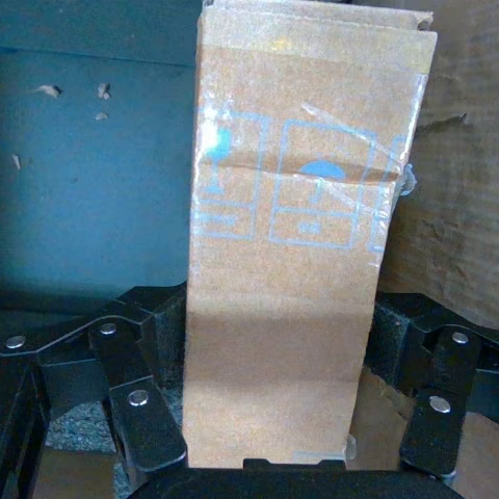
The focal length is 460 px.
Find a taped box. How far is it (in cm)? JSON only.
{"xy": [295, 265], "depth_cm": 12.5}
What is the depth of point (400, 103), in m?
0.113
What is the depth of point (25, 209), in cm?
31.7
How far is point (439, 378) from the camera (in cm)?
9.4
